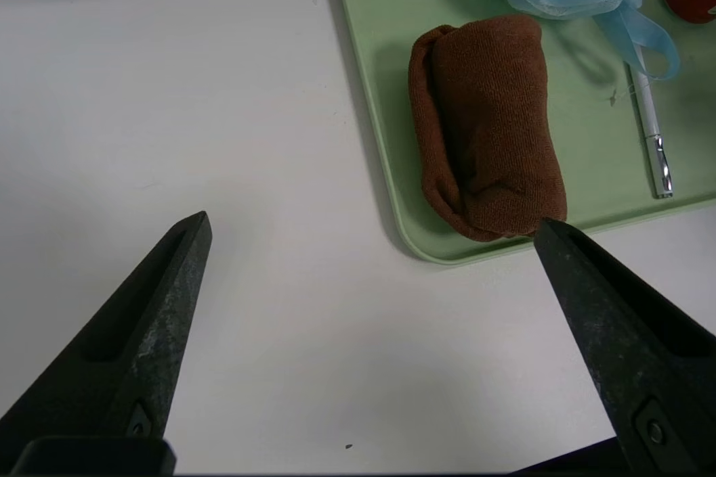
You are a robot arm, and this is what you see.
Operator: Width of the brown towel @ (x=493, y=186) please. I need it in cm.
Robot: 7.2
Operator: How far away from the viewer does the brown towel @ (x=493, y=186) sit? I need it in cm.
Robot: 24.9
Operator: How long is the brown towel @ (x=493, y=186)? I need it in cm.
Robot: 12.3
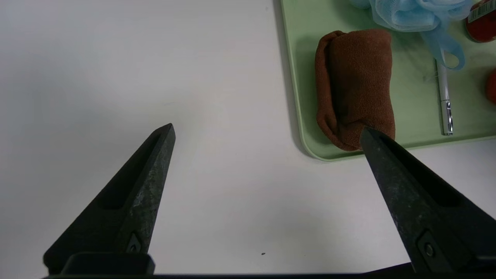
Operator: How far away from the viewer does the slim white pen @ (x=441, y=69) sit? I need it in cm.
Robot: 33.3
